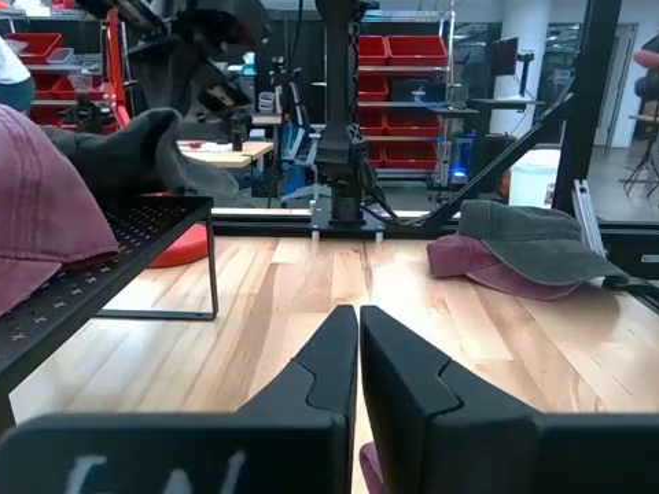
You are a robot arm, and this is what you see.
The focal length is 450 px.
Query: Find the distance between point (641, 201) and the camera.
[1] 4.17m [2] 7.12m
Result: 1
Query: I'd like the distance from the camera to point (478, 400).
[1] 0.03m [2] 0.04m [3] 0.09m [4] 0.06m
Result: 4
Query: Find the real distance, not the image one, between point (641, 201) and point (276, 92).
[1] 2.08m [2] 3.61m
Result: 2
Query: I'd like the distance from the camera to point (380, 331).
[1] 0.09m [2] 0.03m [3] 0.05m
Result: 1
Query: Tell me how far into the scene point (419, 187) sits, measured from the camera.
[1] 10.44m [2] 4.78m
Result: 2
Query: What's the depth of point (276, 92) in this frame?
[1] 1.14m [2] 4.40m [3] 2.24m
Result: 2
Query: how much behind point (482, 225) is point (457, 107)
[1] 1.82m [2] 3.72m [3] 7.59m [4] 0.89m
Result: 2
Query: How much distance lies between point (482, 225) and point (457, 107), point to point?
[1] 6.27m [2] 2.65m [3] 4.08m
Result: 3
